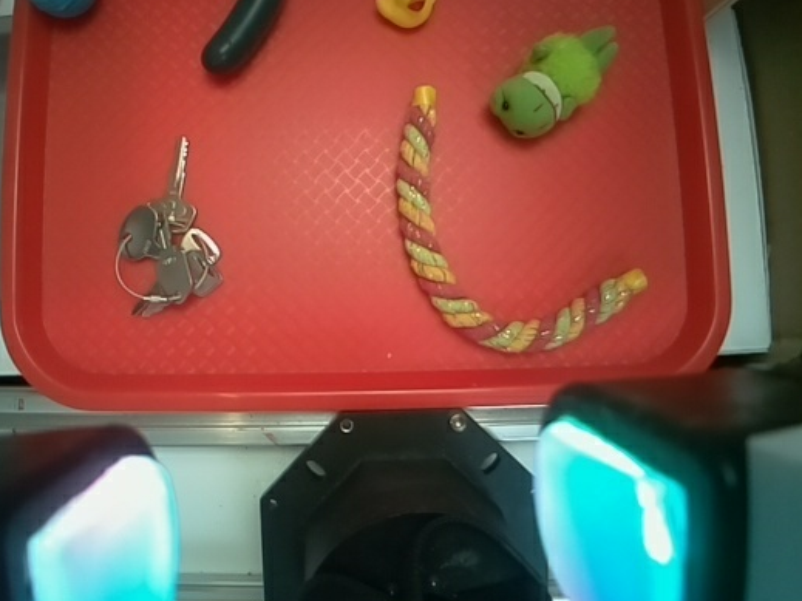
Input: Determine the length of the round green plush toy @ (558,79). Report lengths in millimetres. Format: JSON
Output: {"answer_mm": 81}
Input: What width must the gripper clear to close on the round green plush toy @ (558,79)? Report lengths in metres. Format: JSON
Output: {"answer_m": 0.040}
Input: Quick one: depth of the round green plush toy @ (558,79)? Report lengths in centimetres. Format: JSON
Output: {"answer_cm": 26.5}
